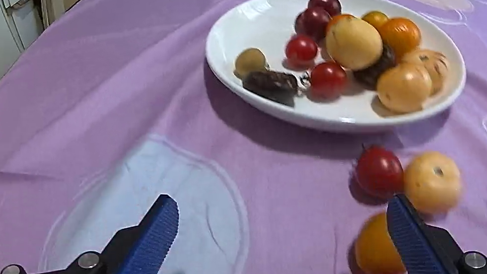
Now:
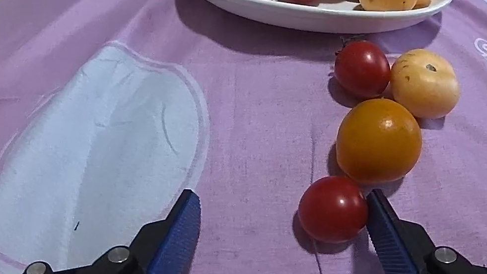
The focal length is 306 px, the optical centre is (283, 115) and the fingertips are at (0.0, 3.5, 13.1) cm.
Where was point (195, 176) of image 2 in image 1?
[239, 271]
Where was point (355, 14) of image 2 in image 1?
[374, 121]
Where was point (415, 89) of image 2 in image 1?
[424, 193]
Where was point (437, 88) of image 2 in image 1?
[443, 192]
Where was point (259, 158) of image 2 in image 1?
[291, 256]
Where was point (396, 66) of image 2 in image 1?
[408, 171]
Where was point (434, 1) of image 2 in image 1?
[446, 89]
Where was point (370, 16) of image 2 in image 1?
[387, 122]
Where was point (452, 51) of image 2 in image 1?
[460, 136]
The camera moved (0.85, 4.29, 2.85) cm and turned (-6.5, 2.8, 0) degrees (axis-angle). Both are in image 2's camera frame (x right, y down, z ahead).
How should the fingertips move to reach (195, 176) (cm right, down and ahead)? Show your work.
Match in image 1: (239, 271)
Lens distortion: too large to triangulate
Depth by eye ~ 14.2 cm
Right of the camera ~ -4.2 cm
Down from the camera ~ 3.0 cm
Offset = (right, down, depth) - fingertips = (-4.2, 3.0, 14.2) - (0.0, 3.5, 13.1) = (-4.2, -0.5, 1.1) cm
Would closing now pinch that exact spot? maybe
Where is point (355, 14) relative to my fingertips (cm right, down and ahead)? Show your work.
Match in image 1: (374, 121)
Lens distortion: too large to triangulate
Depth by eye ~ 17.1 cm
Right of the camera ~ 4.3 cm
Down from the camera ~ -6.0 cm
Offset = (right, down, depth) - fingertips = (4.3, -6.0, 17.1) - (0.0, 3.5, 13.1) = (4.3, -9.5, 4.0) cm
Would closing now pinch that exact spot? no
